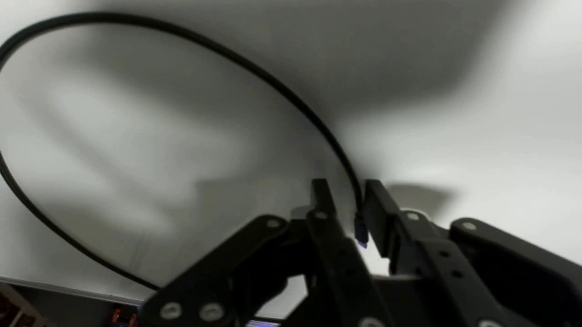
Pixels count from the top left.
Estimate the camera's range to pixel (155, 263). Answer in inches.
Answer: The depth is 10.7 inches.
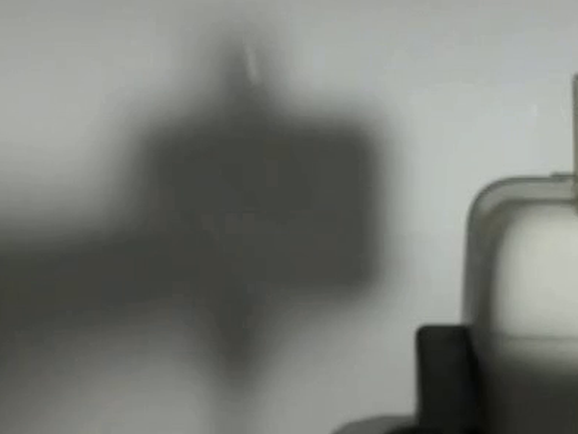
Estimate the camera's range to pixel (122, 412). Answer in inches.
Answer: The depth is 10.4 inches.
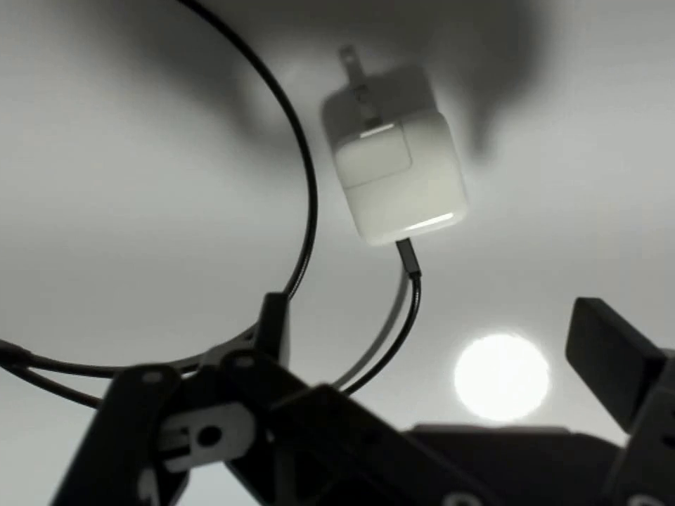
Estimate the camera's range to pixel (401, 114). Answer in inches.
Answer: The depth is 8.8 inches.
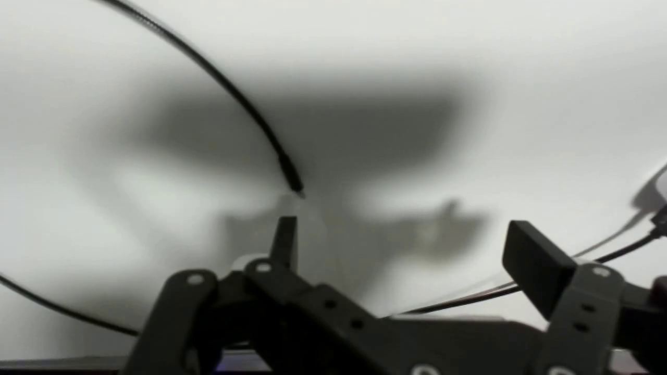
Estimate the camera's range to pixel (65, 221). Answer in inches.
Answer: The depth is 8.8 inches.
